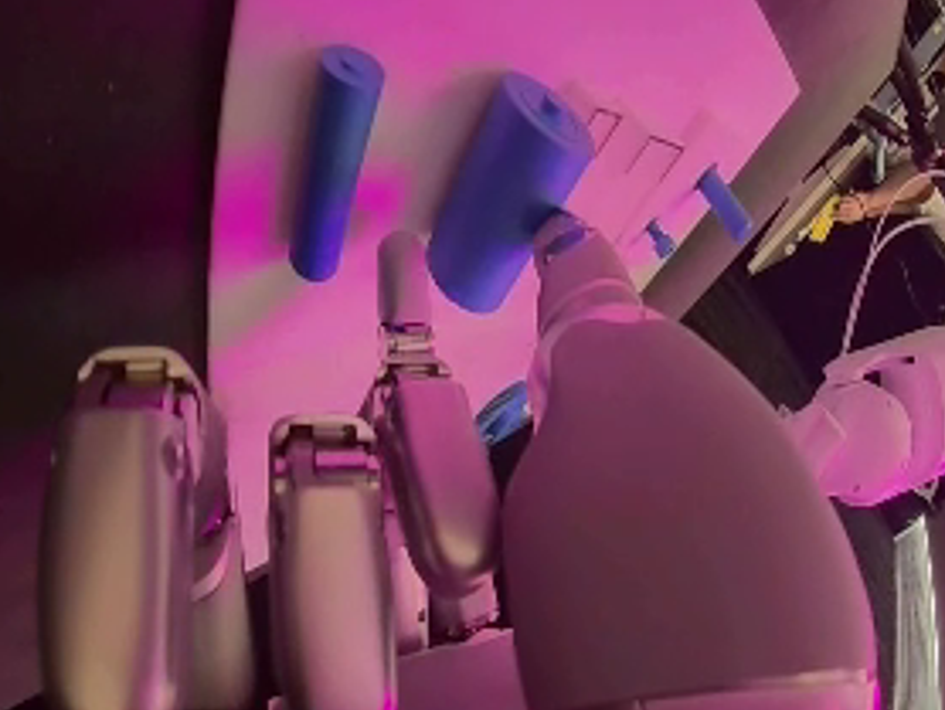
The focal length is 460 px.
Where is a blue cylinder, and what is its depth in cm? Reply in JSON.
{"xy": [345, 83], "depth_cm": 8.0}
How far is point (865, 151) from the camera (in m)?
1.253
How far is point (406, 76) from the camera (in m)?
0.104
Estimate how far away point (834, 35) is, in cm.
25.9
